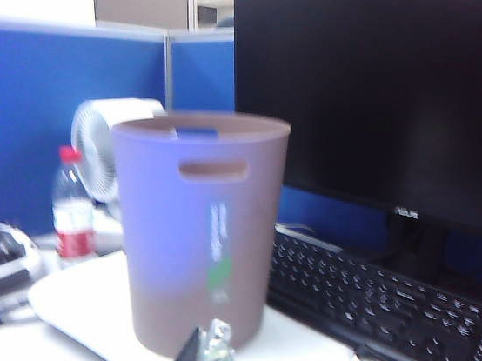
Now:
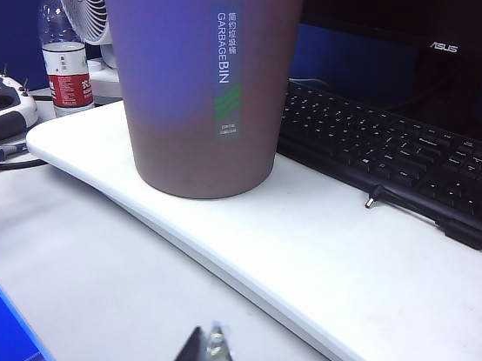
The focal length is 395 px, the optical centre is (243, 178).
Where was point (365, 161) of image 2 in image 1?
[349, 317]
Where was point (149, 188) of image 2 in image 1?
[142, 349]
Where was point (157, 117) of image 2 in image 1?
[156, 286]
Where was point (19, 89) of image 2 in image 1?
[28, 242]
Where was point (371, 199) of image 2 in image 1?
[357, 359]
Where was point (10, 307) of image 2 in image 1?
out of view
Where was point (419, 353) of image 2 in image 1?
out of view
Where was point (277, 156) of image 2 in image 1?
[266, 309]
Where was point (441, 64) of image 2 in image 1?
[408, 223]
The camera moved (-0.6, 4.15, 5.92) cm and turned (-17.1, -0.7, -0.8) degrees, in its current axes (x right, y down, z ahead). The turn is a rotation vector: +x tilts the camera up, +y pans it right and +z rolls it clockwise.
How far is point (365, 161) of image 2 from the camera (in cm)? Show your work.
Same point in image 1: (349, 317)
Lens distortion: small
Corrected for the turn = (349, 317) rotated by (17.1, 0.7, 0.8) degrees = (347, 195)
Disparity in y = 195 - 161 = 34 px
Pixels from centre = 195 - 178 = 17 px
Depth = (focal length * move down - pixels from centre * move ahead) / disparity = (395 * 4.15 - 17 * 5.92) / 34 = (1639.25 - 100.64) / 34 = 1538.61 / 34 = 45.3 cm
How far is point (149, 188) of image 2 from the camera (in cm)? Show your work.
Same point in image 1: (142, 349)
Lens distortion: small
Corrected for the turn = (142, 349) rotated by (17.1, 0.7, 0.8) degrees = (153, 220)
Disparity in y = 220 - 188 = 32 px
Pixels from centre = 220 - 178 = 42 px
Depth = (focal length * move down - pixels from centre * move ahead) / disparity = (395 * 4.15 - 42 * 5.92) / 32 = (1639.25 - 248.64) / 32 = 1390.61 / 32 = 43.5 cm
